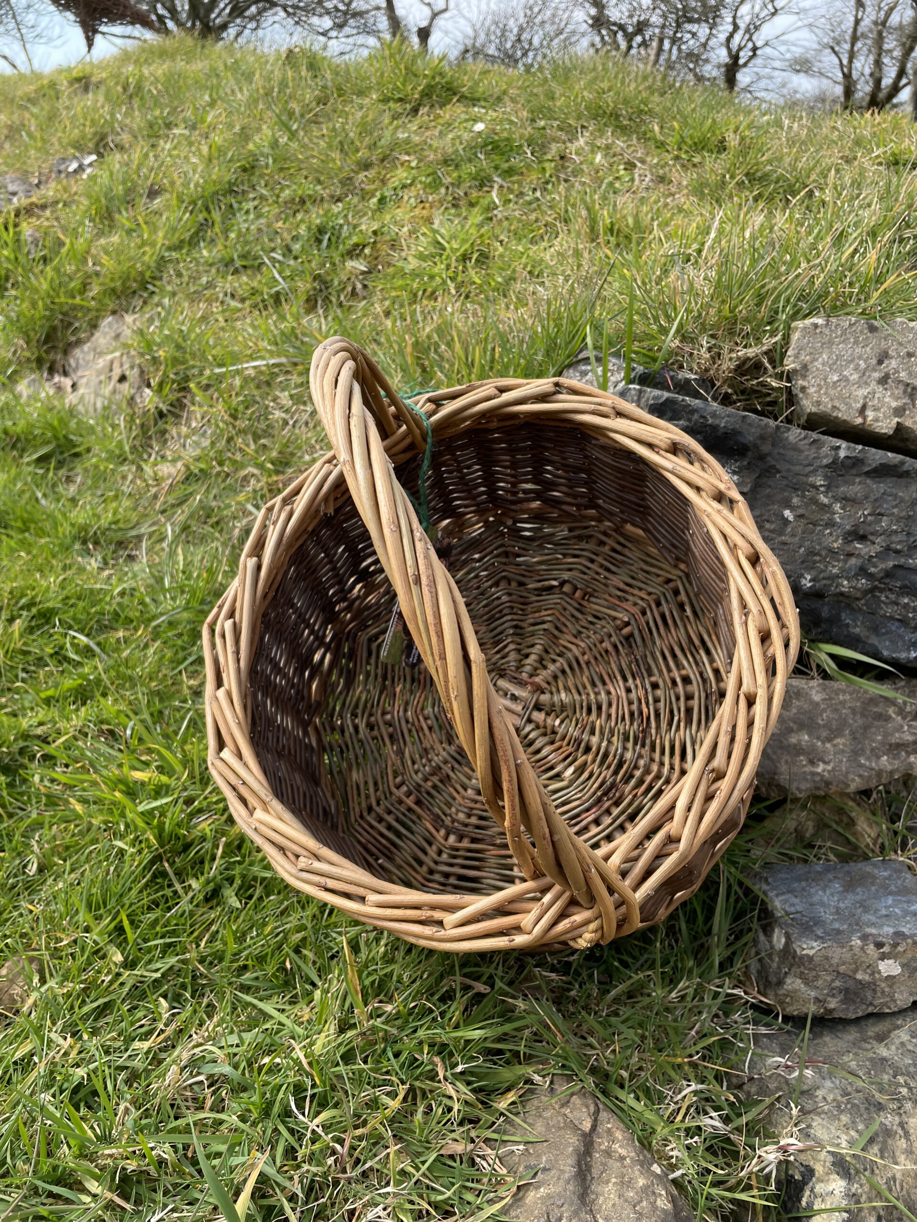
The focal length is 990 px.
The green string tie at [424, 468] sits 72 cm from the camera.
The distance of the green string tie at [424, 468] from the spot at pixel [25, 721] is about 41 cm.
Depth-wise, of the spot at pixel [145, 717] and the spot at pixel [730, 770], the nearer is the spot at pixel [730, 770].
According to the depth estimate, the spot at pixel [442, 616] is 49 cm from the camera.
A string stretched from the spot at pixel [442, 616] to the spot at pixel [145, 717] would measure 42 cm.
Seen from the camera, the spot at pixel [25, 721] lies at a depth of 83 cm.
